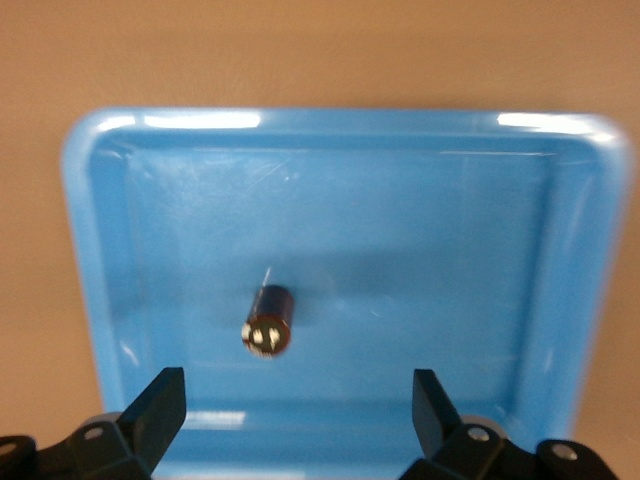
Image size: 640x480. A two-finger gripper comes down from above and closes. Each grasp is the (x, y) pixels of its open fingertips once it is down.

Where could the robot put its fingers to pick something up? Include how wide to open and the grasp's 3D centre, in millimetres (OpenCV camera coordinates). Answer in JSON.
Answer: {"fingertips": [[232, 306], [308, 323]], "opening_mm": 50, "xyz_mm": [-34, 46, 253]}

